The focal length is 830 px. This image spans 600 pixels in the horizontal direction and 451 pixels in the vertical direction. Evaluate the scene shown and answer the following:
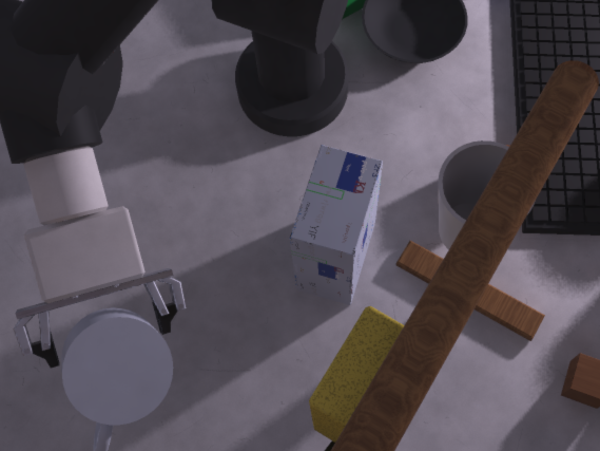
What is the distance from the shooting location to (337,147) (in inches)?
37.06

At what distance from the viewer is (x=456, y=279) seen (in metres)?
0.428

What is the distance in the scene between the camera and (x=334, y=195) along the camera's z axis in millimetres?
750

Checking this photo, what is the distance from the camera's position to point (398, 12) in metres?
1.001

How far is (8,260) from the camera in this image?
905mm

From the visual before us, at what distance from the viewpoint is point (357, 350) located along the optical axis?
0.445m

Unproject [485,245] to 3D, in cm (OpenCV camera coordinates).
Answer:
(9.8, 1.1, 43.5)

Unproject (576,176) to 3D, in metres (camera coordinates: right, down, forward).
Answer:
(0.302, -0.053, 0.899)

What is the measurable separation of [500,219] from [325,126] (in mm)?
522

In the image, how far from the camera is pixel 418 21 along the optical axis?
995 millimetres

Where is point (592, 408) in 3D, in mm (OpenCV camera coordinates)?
(293, 183, 823)

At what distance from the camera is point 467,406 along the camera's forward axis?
829 mm

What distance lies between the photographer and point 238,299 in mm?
879
